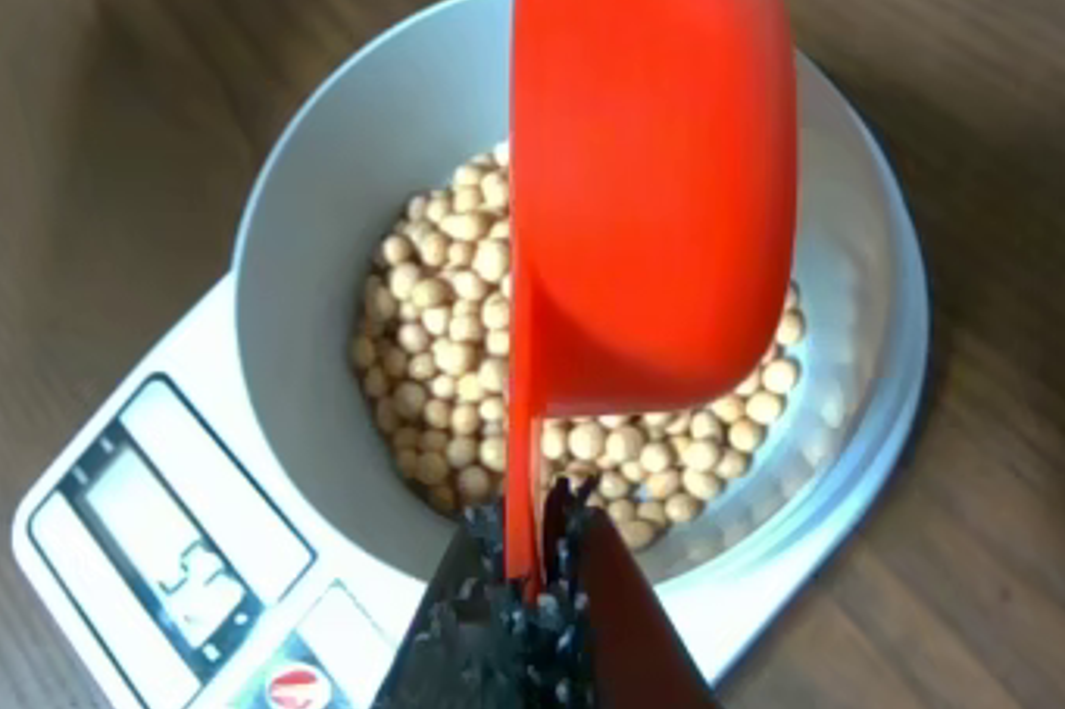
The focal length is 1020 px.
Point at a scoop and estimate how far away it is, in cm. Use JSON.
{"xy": [651, 48], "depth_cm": 9.6}
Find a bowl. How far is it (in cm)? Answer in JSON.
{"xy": [401, 117], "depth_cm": 21.5}
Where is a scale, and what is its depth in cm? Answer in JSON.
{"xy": [235, 616], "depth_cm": 23.4}
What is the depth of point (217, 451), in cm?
24.8
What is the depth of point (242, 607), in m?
0.23
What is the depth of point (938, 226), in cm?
25.0
